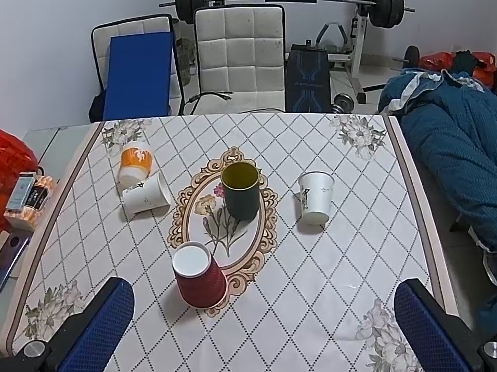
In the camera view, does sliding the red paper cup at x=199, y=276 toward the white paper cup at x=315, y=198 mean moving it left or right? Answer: right
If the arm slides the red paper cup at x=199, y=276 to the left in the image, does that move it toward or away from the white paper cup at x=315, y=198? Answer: away from
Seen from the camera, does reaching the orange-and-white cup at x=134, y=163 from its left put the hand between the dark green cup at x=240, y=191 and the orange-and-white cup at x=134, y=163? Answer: no
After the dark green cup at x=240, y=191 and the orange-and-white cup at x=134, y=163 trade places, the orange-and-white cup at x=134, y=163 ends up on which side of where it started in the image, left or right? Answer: right
